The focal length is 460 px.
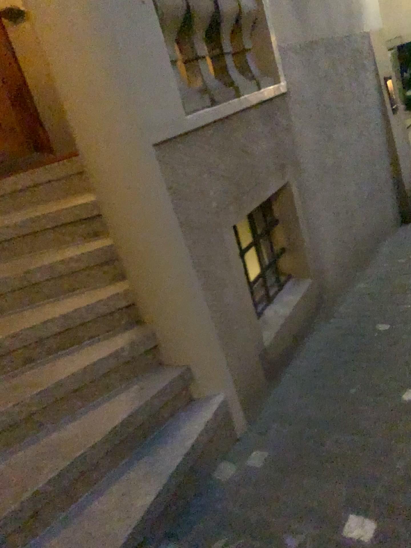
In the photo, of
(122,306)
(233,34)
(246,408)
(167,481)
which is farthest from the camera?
(233,34)

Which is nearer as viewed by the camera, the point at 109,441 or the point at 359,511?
the point at 359,511

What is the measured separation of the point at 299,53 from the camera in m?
3.23

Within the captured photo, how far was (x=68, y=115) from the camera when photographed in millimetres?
1646

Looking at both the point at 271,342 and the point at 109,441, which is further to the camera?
the point at 271,342

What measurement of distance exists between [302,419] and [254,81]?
1882 mm

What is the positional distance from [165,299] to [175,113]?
30.6 inches

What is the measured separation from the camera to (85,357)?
1.86m

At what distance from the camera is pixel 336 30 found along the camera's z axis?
4004mm

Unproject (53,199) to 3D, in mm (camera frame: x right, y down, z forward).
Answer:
(-782, -358, 2369)

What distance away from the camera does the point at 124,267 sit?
1.88 meters

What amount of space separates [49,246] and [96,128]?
0.78m

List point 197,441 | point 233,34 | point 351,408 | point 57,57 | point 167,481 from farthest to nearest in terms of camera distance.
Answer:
point 233,34 > point 351,408 > point 197,441 > point 167,481 > point 57,57

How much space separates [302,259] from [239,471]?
5.06ft

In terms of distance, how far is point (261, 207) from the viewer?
9.63 feet

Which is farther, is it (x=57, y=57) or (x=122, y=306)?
(x=122, y=306)

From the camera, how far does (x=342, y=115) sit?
4086 mm

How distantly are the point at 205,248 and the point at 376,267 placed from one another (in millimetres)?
2546

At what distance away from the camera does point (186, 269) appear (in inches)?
74.0

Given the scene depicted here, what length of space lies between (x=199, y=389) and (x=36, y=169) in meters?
1.44

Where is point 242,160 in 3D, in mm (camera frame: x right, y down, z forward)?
(196, -562, 2391)

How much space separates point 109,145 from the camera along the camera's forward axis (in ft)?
5.37

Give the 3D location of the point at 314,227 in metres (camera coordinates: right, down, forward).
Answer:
(0.81, -0.30, 3.34)
